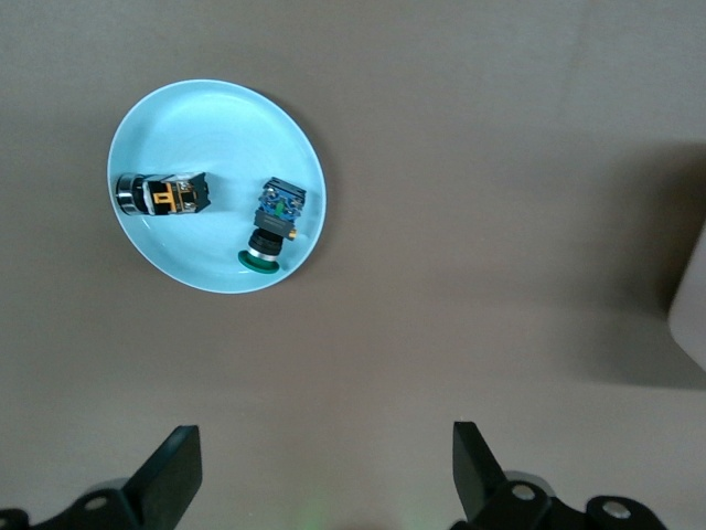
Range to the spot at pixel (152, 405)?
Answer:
approx. 48.0 cm
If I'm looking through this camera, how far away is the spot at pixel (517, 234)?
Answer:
approx. 39.6 cm
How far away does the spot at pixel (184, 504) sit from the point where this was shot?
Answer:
approx. 13.6 cm
